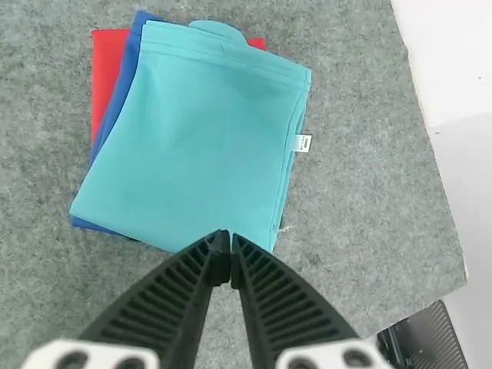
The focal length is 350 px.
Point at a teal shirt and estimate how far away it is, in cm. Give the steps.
Pixel: (192, 131)
Edge pixels: (165, 250), (229, 25)
Span in pixels = √((229 - 165)² + (250 - 25)²) = 234 px
True span ≈ 17.1 cm
Distance = focal length × true span / span in pixels = 350 × 17.1 / 234 = 25.6 cm
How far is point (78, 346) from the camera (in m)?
0.07
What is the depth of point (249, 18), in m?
0.35
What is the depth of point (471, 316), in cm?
82.8
